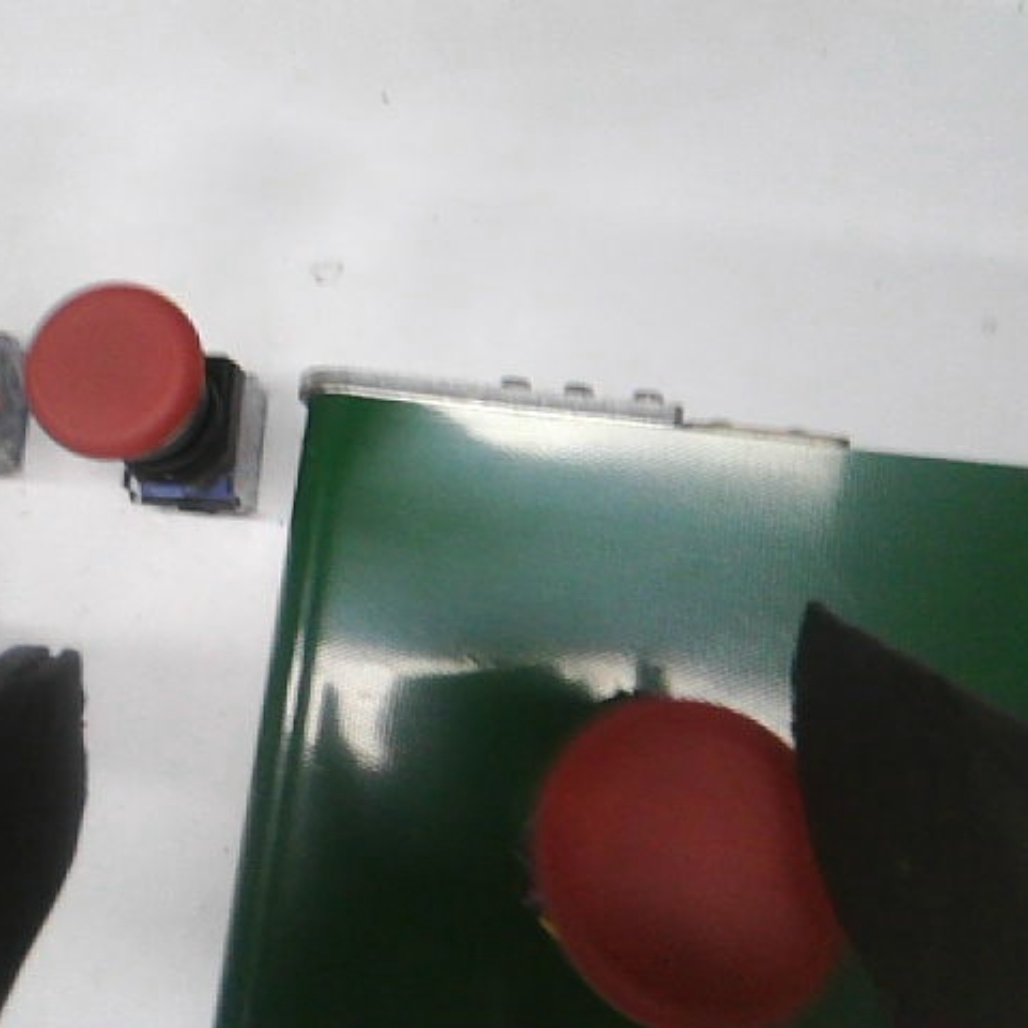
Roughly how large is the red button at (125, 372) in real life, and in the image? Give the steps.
True span ≈ 3.8 cm
Edge pixels: (26, 372), (204, 372)
Apparent span = 204 - 26 = 178 px
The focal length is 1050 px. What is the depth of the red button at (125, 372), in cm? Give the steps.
Depth = focal length * true span / apparent span = 1050 * 3.8 / 178 = 22.4 cm
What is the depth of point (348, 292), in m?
0.300
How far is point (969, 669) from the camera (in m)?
0.200
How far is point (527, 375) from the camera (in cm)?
29.1
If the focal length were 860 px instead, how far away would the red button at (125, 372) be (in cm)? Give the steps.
Depth = focal length * true span / apparent span = 860 * 3.8 / 178 = 18.4 cm
